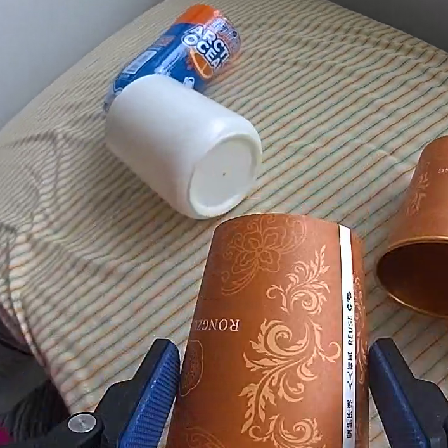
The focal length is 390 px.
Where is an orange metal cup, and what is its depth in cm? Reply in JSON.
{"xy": [268, 428], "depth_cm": 8.4}
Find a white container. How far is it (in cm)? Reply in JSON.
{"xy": [194, 151], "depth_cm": 18.7}
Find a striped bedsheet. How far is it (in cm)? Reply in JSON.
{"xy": [92, 268], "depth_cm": 24.8}
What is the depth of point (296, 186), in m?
0.245
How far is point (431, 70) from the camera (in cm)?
27.2
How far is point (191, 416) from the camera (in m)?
0.093
